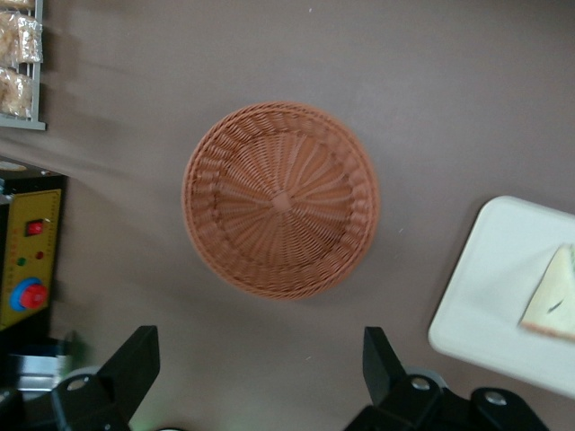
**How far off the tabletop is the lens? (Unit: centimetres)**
approx. 56.0 cm

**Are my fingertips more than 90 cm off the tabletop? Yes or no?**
no

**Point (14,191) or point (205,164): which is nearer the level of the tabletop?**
point (205,164)

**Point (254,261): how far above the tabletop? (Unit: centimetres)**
approx. 1.8 cm

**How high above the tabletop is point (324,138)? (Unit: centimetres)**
approx. 2.4 cm

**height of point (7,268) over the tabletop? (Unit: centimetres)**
approx. 10.9 cm

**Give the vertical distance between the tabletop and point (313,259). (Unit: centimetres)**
approx. 1.7 cm

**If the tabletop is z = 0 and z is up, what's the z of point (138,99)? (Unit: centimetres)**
approx. 0.0 cm

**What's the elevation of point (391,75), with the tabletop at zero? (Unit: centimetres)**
approx. 0.0 cm

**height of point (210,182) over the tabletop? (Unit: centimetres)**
approx. 2.4 cm

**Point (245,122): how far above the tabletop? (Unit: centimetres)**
approx. 4.3 cm

